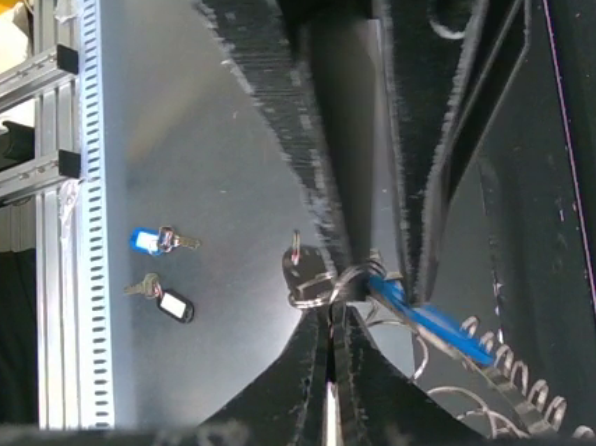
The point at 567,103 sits 39.7 cm from the camera.
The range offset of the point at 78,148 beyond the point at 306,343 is 57.7 cm.
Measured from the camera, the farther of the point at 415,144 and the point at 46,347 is the point at 46,347.
